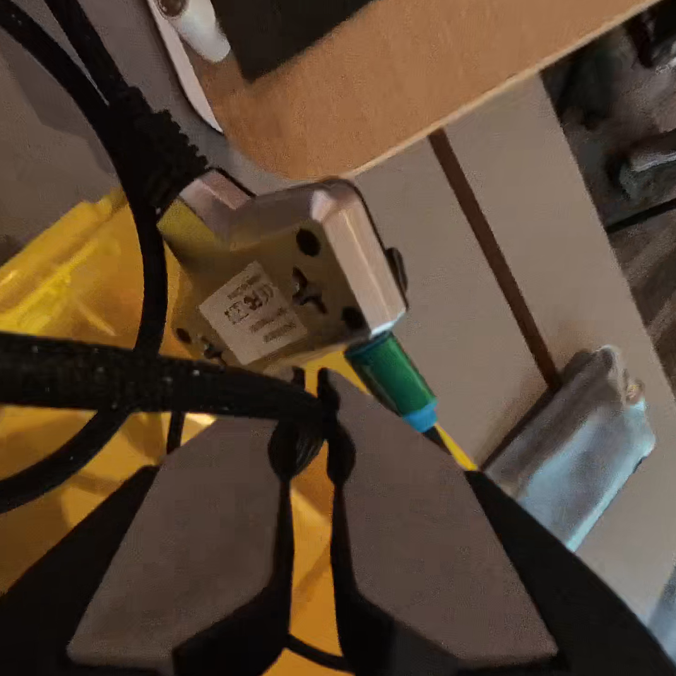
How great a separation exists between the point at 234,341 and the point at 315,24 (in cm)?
11.9

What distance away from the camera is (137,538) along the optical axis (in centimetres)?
7.4

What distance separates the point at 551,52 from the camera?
181 mm

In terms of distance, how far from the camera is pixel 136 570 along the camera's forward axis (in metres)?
0.069

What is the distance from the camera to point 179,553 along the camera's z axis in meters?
0.072

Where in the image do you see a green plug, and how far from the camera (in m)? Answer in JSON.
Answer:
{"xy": [390, 372], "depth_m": 0.152}

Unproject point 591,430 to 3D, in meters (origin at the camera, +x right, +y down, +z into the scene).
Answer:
(0.205, 0.082, 0.416)

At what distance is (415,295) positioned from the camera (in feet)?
1.163

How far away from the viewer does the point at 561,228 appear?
1.544 feet

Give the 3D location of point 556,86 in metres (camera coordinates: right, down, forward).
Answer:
(0.768, -0.850, 2.037)

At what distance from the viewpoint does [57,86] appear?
0.822 ft

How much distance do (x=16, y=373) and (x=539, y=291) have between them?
1.426 ft

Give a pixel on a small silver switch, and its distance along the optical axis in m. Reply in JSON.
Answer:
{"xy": [284, 273], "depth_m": 0.132}

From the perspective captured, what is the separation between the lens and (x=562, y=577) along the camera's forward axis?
0.071 metres
